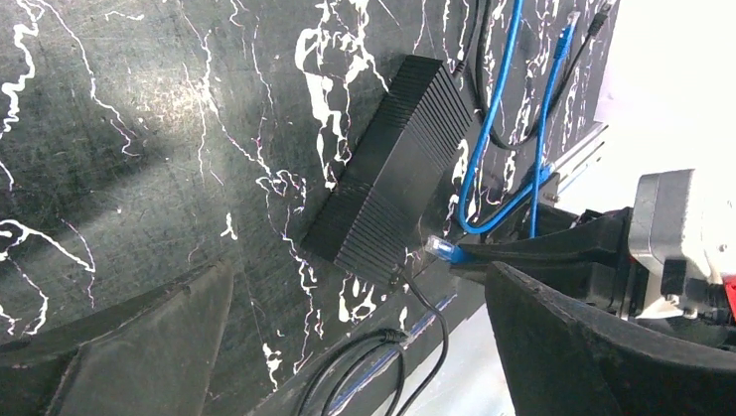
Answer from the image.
Prompt: Guess how far the box located at (397, 165) is from the lens. Measure in inches.
Response: 10.4

Prompt: Guess how far the point at (143, 241) is from the lens. Measure in inches.
Response: 7.2

Prompt: Guess how far the point at (274, 271) is from the lens. Measure in inches.
Response: 9.8

Prompt: Guess how far the point at (227, 90) is from the lens. Measure in inches.
Response: 7.5

